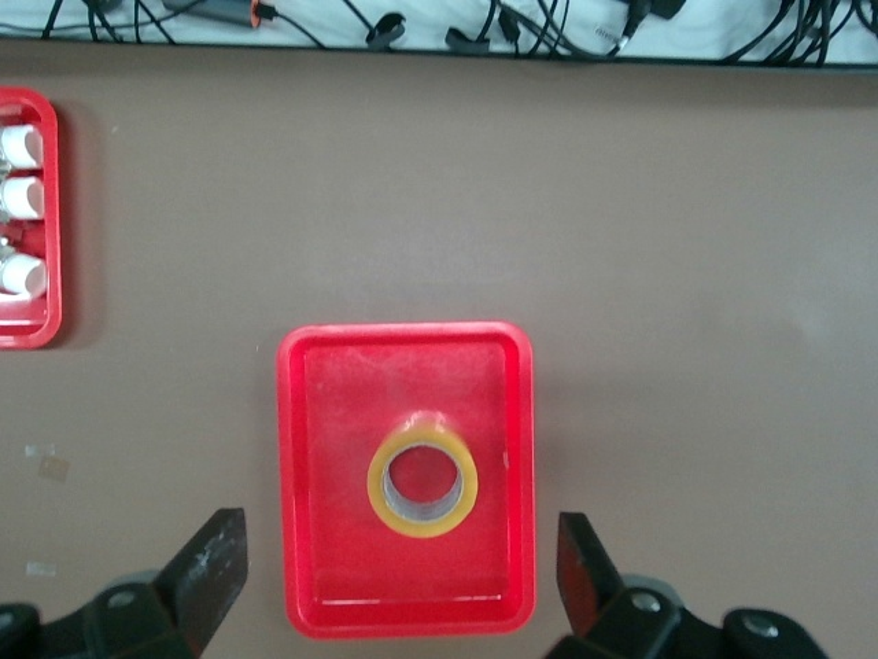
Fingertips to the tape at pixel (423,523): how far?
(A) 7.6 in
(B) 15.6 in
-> (B) 15.6 in
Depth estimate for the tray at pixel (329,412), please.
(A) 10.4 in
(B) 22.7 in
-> (B) 22.7 in
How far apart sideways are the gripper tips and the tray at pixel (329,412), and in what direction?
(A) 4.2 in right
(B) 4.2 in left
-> (B) 4.2 in left
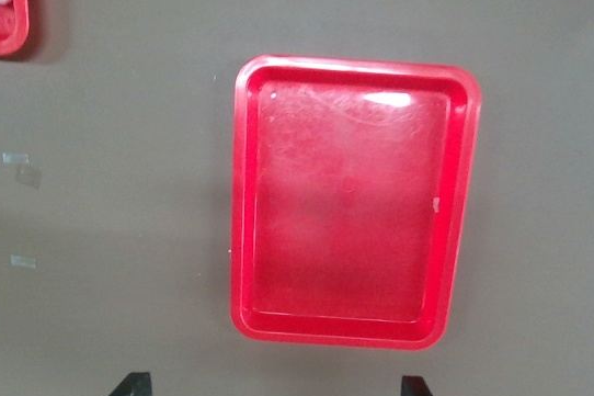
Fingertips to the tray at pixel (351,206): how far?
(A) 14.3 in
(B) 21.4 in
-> (A) 14.3 in
